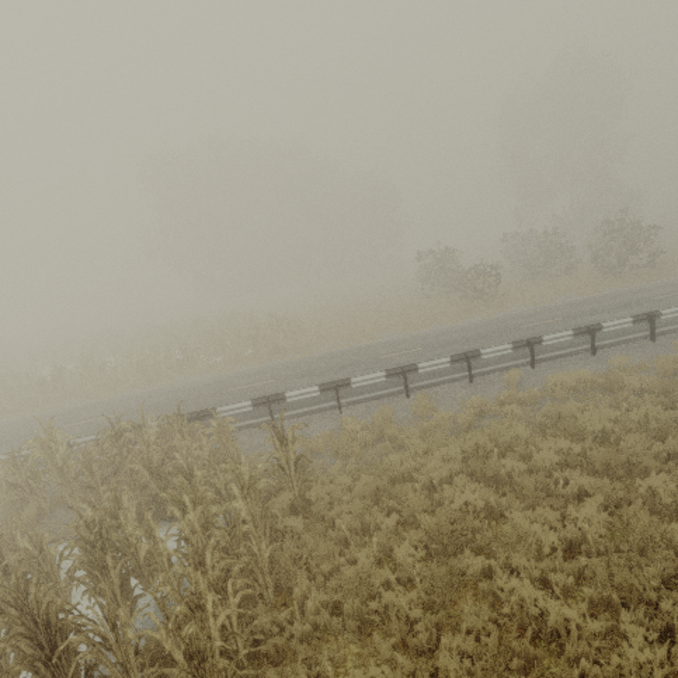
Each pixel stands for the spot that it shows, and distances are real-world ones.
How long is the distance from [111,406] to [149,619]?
497 inches

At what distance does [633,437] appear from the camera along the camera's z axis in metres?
9.14

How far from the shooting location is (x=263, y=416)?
13.5 meters

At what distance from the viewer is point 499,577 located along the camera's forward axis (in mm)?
5889

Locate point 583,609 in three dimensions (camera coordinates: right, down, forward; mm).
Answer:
(2774, 3085, 4935)

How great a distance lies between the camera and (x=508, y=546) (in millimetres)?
6183

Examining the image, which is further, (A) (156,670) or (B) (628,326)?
(B) (628,326)

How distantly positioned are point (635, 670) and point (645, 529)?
2.29 m

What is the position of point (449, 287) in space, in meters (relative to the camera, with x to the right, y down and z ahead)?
(7.47, -3.43, 30.63)

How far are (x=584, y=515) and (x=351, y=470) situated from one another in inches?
181

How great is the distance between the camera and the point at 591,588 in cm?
562

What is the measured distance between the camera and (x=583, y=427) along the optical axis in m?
8.95

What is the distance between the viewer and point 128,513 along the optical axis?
7.23 m

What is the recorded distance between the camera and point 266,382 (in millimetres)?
16805

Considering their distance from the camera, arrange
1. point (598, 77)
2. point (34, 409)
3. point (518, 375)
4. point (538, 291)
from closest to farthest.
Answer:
1. point (518, 375)
2. point (34, 409)
3. point (538, 291)
4. point (598, 77)

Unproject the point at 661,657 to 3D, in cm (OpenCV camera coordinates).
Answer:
(316, 312, 422)

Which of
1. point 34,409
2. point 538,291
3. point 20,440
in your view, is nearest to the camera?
point 20,440

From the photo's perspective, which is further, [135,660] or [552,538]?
[552,538]

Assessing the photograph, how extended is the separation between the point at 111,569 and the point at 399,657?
4.32m

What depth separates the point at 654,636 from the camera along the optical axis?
4.63 meters
